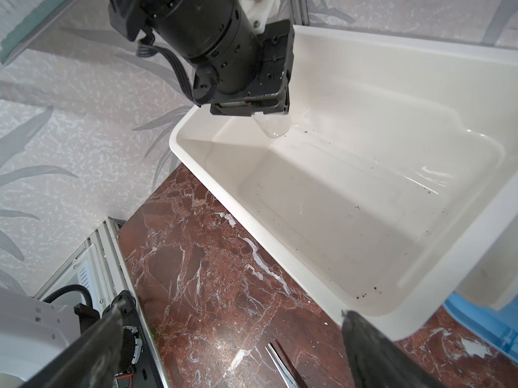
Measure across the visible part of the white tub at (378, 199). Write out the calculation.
Real span ≈ 23.5 cm
Edges: (269, 253), (484, 47)
Apparent span = √((484 - 269)² + (253 - 47)²) = 298 px
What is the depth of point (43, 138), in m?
0.431
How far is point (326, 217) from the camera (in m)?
0.345
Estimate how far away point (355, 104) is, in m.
0.304
